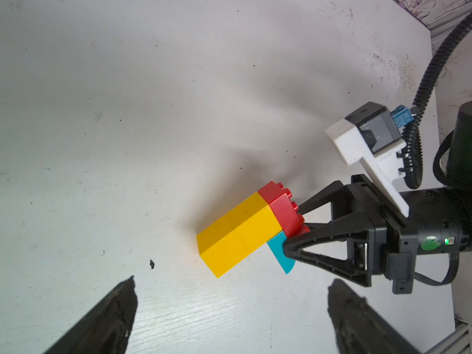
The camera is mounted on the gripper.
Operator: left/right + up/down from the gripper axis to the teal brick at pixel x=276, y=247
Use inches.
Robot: 1.8 in right / 3.6 in down.
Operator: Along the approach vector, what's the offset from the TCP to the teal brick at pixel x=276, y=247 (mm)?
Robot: 111 mm.
